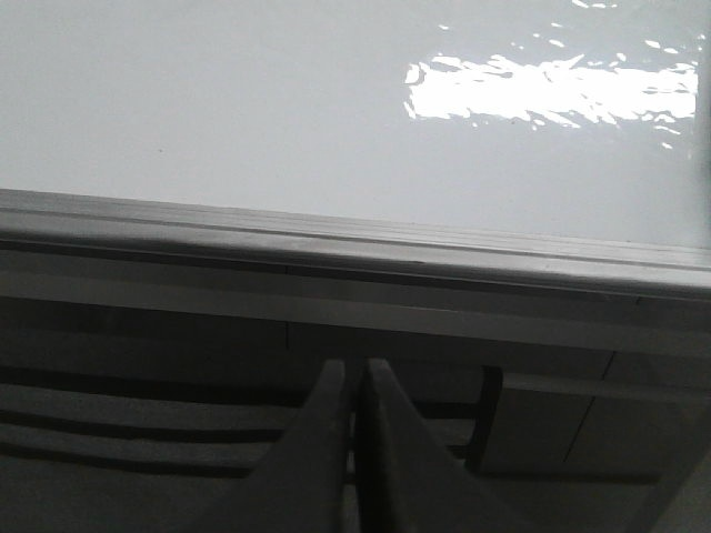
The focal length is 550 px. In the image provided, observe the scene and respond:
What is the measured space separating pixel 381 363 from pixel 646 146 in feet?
0.65

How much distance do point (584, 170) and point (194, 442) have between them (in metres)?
0.32

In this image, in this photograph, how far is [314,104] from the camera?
0.26m

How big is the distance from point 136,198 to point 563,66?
20.6cm

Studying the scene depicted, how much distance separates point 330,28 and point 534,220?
13.2cm

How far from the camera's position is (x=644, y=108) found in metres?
0.25

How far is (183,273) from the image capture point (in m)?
0.26

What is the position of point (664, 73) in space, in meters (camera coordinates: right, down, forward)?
(0.142, -0.078, 0.254)

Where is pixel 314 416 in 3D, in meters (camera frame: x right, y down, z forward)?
(-0.007, 0.027, 0.087)

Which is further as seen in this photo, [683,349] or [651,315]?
[683,349]

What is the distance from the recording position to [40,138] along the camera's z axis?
0.841ft

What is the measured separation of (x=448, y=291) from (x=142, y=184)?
0.15 meters

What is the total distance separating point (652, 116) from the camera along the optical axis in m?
0.25

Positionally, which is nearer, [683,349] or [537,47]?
[537,47]

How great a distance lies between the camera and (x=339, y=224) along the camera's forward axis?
9.47 inches

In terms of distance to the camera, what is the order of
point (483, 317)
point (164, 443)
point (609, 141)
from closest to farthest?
point (609, 141), point (483, 317), point (164, 443)

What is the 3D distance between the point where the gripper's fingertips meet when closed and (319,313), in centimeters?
16.4

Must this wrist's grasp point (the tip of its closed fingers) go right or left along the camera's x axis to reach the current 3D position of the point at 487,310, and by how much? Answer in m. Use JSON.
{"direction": "right", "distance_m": 0.064}

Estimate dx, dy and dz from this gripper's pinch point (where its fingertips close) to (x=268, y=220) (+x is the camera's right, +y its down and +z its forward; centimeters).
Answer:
(-3.8, -4.4, 12.5)

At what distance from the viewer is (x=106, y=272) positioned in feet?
0.88

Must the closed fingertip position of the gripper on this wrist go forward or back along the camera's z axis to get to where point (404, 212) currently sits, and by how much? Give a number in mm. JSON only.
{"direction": "forward", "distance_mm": 130}

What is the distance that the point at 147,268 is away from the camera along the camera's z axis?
0.26 m

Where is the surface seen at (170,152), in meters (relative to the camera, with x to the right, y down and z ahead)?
(-0.086, -0.042, 0.254)

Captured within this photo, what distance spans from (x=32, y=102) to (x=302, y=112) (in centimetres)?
12.7

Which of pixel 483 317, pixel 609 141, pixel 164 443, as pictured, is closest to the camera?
pixel 609 141

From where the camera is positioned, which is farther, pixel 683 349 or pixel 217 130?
pixel 683 349

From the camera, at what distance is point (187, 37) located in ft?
0.87
